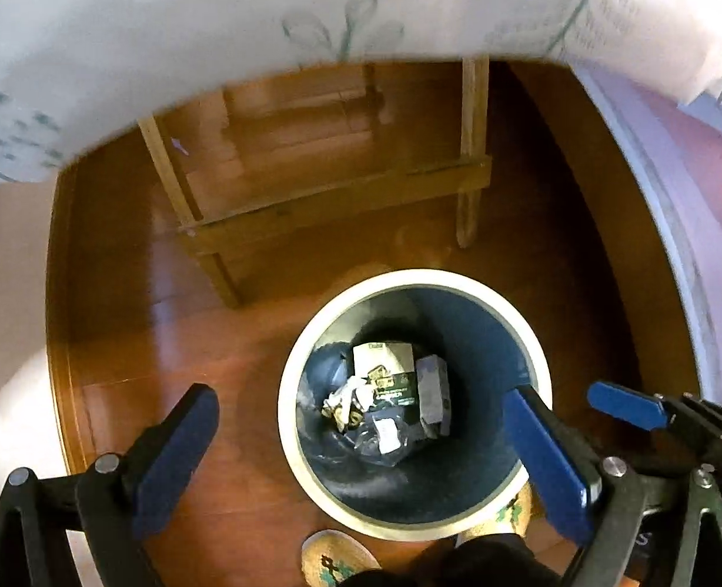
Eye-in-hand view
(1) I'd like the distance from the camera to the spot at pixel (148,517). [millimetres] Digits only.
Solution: 59
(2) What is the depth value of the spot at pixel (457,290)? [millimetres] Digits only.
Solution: 305
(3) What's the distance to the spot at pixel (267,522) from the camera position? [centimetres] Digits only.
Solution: 45.6
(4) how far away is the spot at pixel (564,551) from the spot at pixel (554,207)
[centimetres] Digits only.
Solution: 61.8
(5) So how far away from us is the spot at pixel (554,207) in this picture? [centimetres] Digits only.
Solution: 59.5
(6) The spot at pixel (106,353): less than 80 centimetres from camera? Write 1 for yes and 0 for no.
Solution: 1
